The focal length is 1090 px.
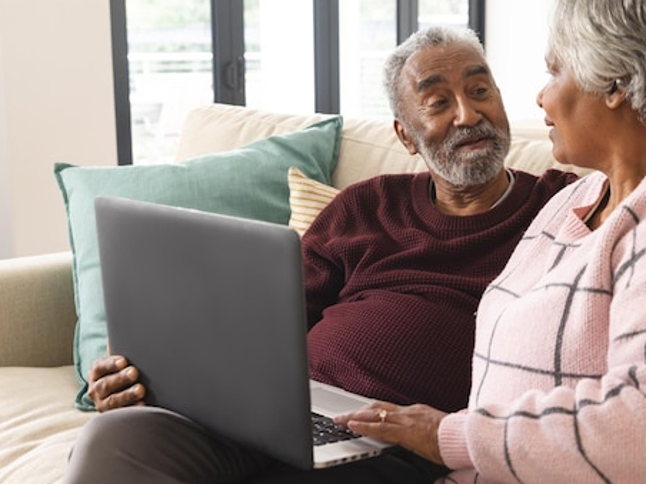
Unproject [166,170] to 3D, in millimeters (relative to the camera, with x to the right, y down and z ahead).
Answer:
(-312, -143, 2175)

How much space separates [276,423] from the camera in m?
1.24

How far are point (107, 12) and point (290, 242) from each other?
2678 millimetres

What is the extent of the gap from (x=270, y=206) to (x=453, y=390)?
74 centimetres

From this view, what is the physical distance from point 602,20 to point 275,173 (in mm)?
1094

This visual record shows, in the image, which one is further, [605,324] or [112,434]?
[112,434]

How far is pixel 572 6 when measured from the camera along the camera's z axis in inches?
49.5

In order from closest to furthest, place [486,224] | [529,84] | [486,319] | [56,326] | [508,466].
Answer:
[508,466] < [486,319] < [486,224] < [56,326] < [529,84]

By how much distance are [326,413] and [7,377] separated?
817 millimetres

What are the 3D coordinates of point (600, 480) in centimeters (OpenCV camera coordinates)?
(28, 24, 109)

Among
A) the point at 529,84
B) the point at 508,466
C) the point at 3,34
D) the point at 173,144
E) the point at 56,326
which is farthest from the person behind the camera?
the point at 529,84

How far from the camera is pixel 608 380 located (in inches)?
42.9

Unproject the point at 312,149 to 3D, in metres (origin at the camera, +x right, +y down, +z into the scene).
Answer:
(-0.02, -0.20, 2.28)

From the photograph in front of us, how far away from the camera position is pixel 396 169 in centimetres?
222

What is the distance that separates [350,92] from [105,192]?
318 centimetres

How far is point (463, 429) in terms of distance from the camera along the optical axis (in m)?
1.23

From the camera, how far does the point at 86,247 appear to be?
6.79 feet

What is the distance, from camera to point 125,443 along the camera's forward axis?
141 cm

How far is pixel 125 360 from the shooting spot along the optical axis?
1.55m

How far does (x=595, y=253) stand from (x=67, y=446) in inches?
37.6

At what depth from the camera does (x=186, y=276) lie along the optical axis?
1322 millimetres

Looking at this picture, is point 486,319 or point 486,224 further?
point 486,224

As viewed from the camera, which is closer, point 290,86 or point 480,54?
point 480,54
